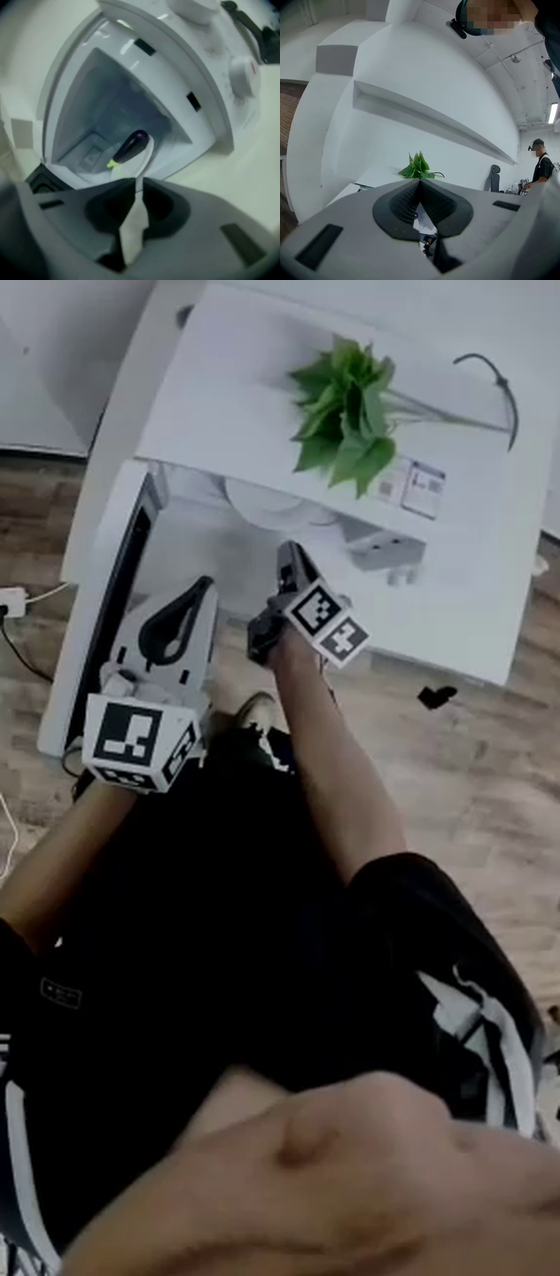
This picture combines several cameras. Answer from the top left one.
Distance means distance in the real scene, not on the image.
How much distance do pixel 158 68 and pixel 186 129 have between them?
7.9cm

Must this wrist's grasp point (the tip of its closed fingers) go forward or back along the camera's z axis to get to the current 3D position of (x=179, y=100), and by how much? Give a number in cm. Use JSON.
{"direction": "back", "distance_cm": 2.5}

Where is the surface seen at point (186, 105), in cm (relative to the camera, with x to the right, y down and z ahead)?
(5.5, -4.0, 8.5)

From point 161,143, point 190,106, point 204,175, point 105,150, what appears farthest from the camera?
point 105,150

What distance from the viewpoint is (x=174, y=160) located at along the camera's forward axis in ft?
0.420

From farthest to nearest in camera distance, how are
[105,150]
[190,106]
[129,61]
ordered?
[105,150], [190,106], [129,61]

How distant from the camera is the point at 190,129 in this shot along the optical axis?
0.100 m

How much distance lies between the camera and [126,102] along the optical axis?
1.048ft

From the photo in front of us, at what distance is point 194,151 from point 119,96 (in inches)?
12.56

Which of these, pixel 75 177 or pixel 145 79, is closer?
pixel 145 79

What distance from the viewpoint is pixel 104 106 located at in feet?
0.975

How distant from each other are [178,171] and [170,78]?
0.162 m

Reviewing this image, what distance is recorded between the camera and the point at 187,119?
0.094 m

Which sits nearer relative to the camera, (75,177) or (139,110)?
(75,177)

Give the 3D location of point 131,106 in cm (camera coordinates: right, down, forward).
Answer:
(-3.5, -14.0, 32.6)

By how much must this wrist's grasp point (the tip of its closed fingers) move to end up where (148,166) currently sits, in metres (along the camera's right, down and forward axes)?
(0.027, 0.002, 0.056)

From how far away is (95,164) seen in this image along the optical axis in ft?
0.984

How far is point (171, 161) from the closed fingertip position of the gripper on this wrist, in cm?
6.8

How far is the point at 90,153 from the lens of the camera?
31.4 cm

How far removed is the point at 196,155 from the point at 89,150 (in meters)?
0.366

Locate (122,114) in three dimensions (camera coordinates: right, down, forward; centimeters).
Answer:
(-7.5, -11.1, 34.6)

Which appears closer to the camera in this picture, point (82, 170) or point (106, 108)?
point (82, 170)

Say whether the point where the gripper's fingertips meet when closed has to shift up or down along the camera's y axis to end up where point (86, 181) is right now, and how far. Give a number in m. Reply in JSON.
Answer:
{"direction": "down", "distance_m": 0.079}

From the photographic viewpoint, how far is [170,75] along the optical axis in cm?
7.0

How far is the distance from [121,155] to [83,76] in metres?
0.179

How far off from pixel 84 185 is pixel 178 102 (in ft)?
0.986

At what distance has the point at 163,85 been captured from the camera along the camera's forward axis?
7.5 centimetres
